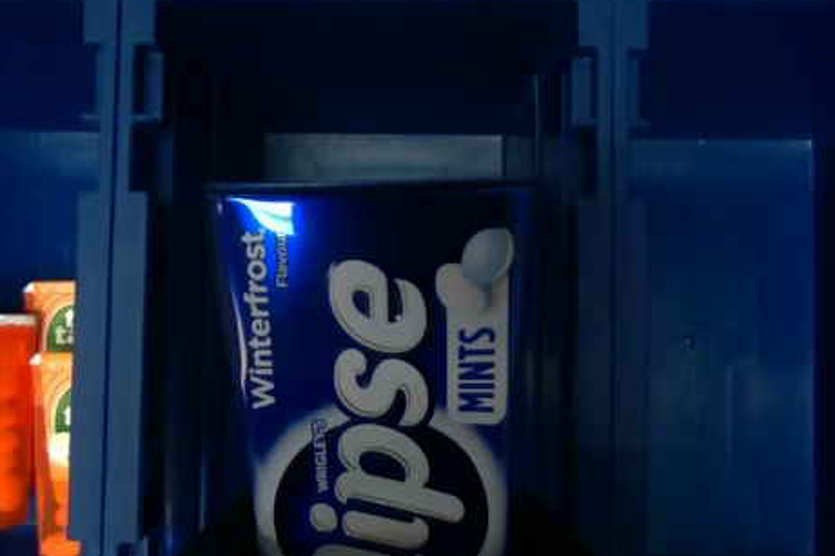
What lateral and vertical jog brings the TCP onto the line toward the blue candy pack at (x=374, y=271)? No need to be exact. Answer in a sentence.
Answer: Relative to where the gripper currently aims, the blue candy pack at (x=374, y=271) lies 0cm left and 4cm up.
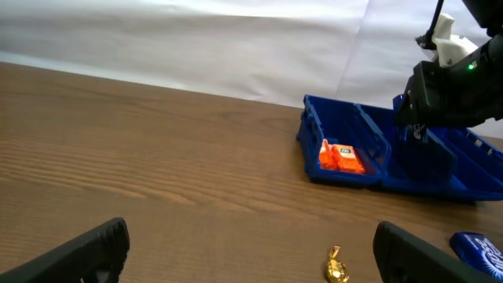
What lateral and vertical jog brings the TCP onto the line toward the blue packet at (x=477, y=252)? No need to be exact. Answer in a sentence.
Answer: Relative to where the gripper currently aims, the blue packet at (x=477, y=252) lies 25cm right and 17cm down.
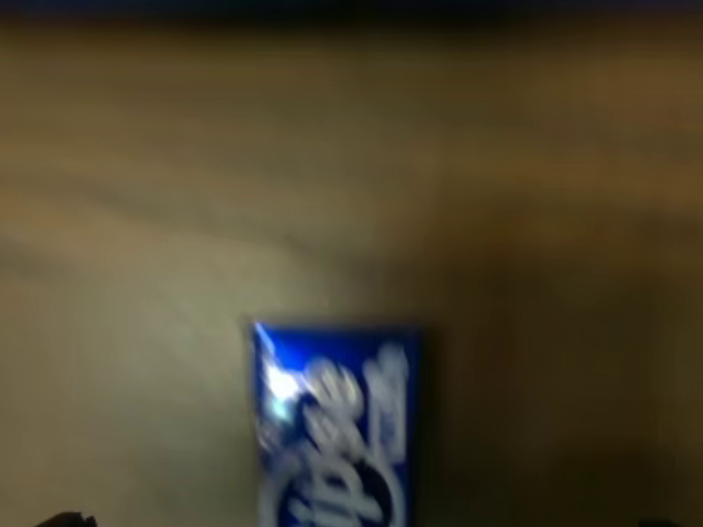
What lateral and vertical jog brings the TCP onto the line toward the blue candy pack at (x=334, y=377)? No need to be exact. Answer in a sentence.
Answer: Relative to where the gripper currently aims, the blue candy pack at (x=334, y=377) lies 1cm left and 0cm up.
